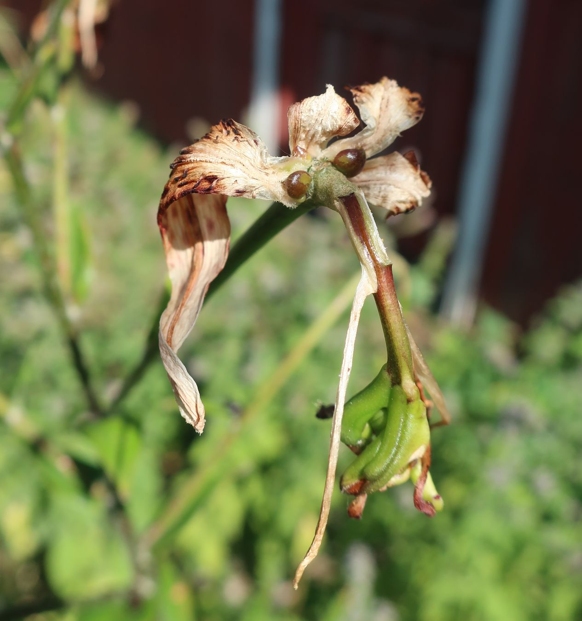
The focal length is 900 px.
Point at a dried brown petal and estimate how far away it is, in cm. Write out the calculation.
Pixel: (189, 280)
Edge pixels: (182, 415), (195, 195)
Span in pixels = √((195 − 182)² + (415 − 195)²) = 220 px
Physical span ≈ 4.8 cm
Distance = focal length × physical span ÷ span in pixels = 900 × 4.8 ÷ 220 = 19.6 cm
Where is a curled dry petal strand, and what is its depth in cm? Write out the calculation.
Pixel: (335, 423)
Edge pixels: (296, 587), (363, 267)
Span in pixels = √((363 − 296)² + (587 − 267)²) = 327 px
Physical span ≈ 5.8 cm
Distance = focal length × physical span ÷ span in pixels = 900 × 5.8 ÷ 327 = 16.0 cm
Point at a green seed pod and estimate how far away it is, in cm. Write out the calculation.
Pixel: (389, 434)
Edge pixels: (374, 480), (403, 390)
Span in pixels = √((403 − 374)² + (480 − 390)²) = 95 px
Physical span ≈ 1.8 cm
Distance = focal length × physical span ÷ span in pixels = 900 × 1.8 ÷ 95 = 17.1 cm
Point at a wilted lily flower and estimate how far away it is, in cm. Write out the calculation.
Pixel: (348, 197)
Edge pixels: (288, 111), (359, 514)
Span in pixels = √((359 − 288)² + (514 − 111)²) = 409 px
Physical span ≈ 8.0 cm
Distance = focal length × physical span ÷ span in pixels = 900 × 8.0 ÷ 409 = 17.6 cm
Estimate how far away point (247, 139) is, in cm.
17.6
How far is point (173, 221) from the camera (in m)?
0.195
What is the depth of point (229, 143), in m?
0.176
